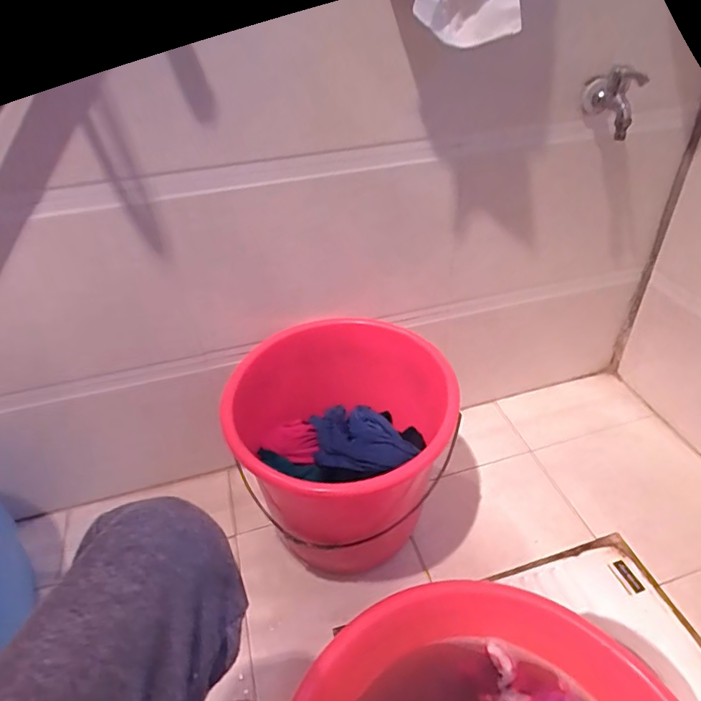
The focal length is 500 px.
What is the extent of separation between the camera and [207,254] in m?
0.769

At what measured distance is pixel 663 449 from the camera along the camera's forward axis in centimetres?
104.7

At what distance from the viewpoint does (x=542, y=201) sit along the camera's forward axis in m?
0.886

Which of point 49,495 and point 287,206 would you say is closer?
point 287,206

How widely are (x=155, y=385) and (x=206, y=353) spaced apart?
0.105 metres

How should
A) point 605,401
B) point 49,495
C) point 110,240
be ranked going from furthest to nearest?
1. point 605,401
2. point 49,495
3. point 110,240

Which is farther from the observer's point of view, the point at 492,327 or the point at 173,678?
the point at 492,327

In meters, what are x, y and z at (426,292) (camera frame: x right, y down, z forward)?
(0.142, -0.108, 0.933)

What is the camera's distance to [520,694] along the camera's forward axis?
2.130 ft

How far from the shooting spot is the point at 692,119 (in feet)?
2.833

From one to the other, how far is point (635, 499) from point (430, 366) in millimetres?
496

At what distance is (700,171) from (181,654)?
1.058 m

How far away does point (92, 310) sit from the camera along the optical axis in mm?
758

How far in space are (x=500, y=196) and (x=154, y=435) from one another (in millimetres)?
771

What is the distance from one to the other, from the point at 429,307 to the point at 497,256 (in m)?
0.158

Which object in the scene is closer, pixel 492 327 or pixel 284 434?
pixel 284 434

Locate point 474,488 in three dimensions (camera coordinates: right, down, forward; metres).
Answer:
(0.241, 0.269, 0.969)

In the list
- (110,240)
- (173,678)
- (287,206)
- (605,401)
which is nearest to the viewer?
(173,678)

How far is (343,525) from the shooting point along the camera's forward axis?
753mm

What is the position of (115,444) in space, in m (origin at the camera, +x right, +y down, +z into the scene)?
(-0.443, 0.176, 0.939)

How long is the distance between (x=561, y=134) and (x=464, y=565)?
2.403 feet

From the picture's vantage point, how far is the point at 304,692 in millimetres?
590

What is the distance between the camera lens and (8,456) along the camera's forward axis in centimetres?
88.9
